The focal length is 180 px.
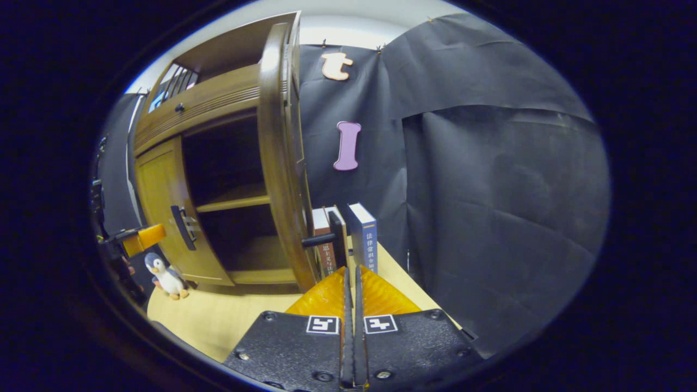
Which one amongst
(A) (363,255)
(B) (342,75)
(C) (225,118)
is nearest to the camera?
(C) (225,118)

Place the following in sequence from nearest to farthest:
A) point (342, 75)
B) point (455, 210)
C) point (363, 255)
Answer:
1. point (363, 255)
2. point (455, 210)
3. point (342, 75)

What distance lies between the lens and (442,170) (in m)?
0.64

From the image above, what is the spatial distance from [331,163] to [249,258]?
718mm

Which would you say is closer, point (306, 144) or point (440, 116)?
point (440, 116)

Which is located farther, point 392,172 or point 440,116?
point 392,172

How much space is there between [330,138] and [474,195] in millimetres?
799

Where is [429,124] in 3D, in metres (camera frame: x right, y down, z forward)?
(0.344, -0.367, 0.632)

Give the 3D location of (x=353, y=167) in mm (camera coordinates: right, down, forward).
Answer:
(25, -223, 1033)

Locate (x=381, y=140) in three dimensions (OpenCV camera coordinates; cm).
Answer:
(19.8, -42.2, 101.6)

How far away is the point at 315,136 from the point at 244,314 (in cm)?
99.8

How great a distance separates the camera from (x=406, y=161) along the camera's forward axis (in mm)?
1023

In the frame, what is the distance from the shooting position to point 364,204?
1.13 m

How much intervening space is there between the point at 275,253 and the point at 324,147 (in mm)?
683

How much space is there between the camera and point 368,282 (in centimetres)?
11.2

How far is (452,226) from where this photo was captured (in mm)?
648

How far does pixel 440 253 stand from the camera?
0.73 metres

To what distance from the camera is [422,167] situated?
0.85 meters

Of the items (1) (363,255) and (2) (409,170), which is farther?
(2) (409,170)

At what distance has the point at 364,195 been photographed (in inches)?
43.95

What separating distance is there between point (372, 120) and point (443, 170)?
58.5 cm

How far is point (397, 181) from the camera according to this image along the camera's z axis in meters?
1.10

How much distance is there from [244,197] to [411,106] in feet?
2.73
